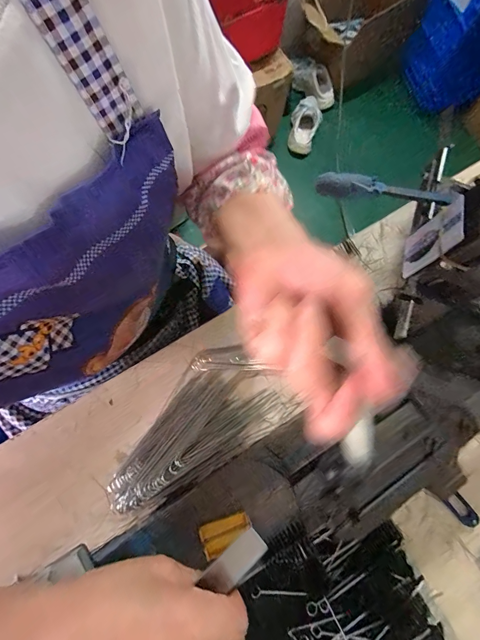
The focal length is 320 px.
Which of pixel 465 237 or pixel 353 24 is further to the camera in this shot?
pixel 353 24

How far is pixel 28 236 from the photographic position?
0.178 meters

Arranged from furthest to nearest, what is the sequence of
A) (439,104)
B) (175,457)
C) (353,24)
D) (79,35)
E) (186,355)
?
(353,24) → (439,104) → (186,355) → (175,457) → (79,35)

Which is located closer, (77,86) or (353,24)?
(77,86)

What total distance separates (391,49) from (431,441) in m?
1.449

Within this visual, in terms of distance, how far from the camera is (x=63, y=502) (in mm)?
372

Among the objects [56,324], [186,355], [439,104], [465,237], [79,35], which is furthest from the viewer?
[439,104]

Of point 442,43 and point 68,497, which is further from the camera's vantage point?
point 442,43

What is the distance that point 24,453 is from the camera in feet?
1.263

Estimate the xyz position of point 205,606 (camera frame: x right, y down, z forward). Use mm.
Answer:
(-20, 164, 185)

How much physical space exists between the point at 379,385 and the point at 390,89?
55.53 inches

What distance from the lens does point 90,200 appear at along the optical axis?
19.8cm

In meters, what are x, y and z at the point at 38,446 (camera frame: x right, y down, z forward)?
(-0.243, 0.152, 0.388)

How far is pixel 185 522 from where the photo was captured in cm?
33.8

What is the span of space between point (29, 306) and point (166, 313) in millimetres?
244

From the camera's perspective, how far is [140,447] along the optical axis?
382mm

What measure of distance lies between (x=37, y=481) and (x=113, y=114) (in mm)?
399

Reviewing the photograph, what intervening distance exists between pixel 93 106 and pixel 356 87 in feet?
4.665

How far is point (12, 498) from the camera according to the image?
1.213 feet

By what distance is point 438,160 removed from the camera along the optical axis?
40.8cm

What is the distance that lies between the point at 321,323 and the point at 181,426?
0.889ft

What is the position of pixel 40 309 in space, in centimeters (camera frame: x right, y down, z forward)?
(-13.8, -0.7, 22.2)

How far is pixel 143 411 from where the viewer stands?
0.396 metres
